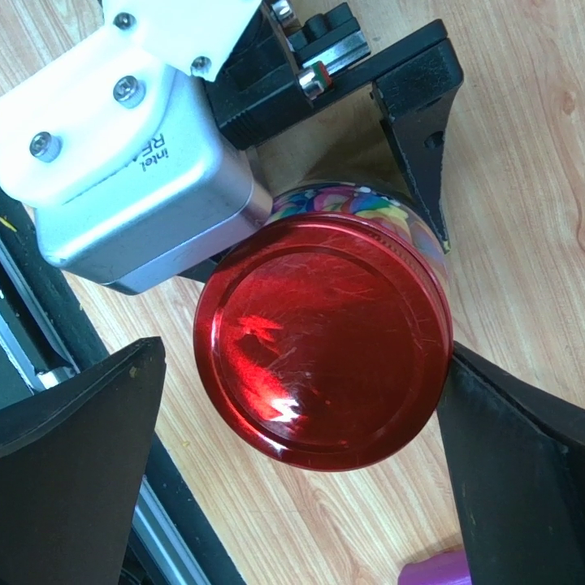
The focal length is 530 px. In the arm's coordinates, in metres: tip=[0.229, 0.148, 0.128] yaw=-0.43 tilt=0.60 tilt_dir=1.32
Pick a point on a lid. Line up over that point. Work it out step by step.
Lid: pixel (322, 342)
Spot straight below the gripper: (292, 350)
Error right in the picture ≈ 0.010 m
Error up in the picture ≈ 0.010 m
Picture right, in the arm's axes = (cos(yaw), sin(yaw)) = (cos(-0.43), sin(-0.43)) = (0.909, -0.417)
Picture up, in the arm's axes = (-sin(yaw), cos(yaw)) = (0.417, 0.909)
Move = error right * picture right + error up * picture up = 0.010 * (0.909, -0.417) + 0.010 * (0.417, 0.909) = (0.013, 0.005) m
Target = tip + move = (0.229, 0.148) + (0.013, 0.005) = (0.242, 0.153) m
Length of the move = sqrt(0.013^2 + 0.005^2) = 0.014 m
Lined up before moving (within 0.02 m)? 0.014 < 0.02, so yes
